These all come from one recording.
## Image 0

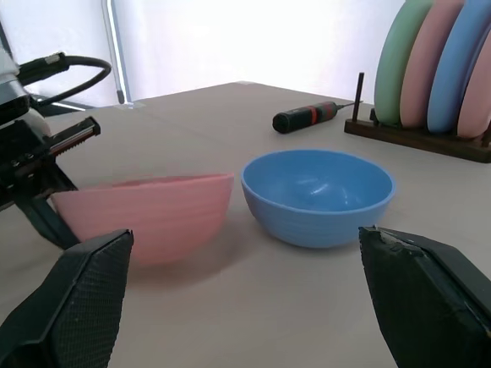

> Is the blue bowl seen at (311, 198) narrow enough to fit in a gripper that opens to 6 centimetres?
no
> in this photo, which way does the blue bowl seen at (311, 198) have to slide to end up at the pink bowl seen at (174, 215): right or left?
left
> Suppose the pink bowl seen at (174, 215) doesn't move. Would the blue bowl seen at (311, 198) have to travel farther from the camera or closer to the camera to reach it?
closer
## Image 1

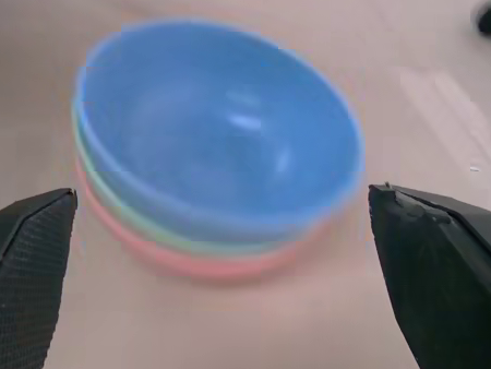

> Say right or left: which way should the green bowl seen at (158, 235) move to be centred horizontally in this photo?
right
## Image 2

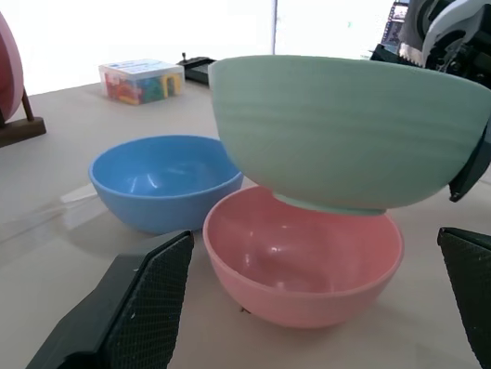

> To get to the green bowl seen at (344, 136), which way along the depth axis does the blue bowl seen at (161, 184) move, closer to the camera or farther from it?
closer
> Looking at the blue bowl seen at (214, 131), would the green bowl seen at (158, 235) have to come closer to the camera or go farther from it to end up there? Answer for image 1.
farther
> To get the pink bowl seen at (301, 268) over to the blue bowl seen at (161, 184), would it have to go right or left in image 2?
left
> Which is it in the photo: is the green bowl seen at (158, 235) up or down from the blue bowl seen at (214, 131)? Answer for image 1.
down
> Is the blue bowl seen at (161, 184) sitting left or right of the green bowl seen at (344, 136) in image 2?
left
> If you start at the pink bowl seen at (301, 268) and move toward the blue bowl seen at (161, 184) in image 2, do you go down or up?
up
